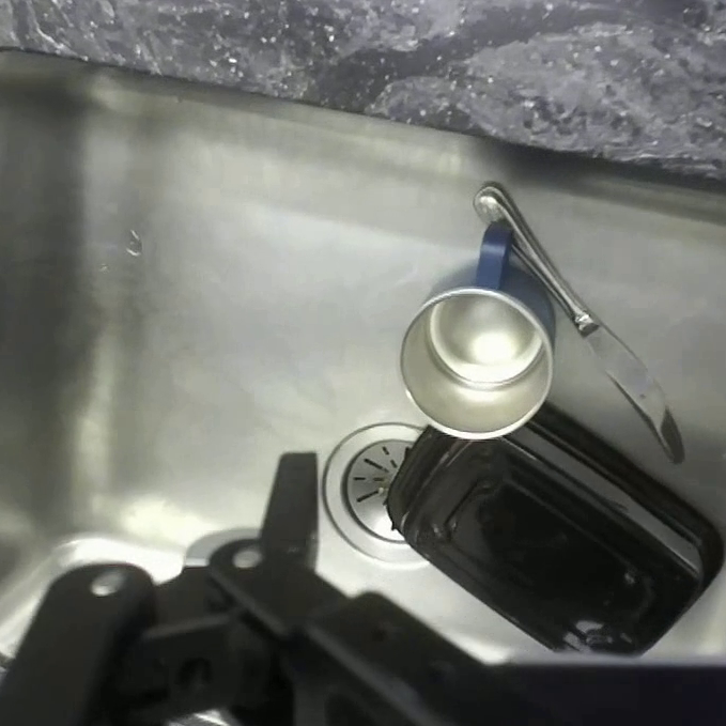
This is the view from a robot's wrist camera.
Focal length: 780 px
In reality, the black container at pixel x=531, y=511 is 13.8 centimeters wide.
The longest side of the black container at pixel x=531, y=511 is approximately 21.0 centimeters.
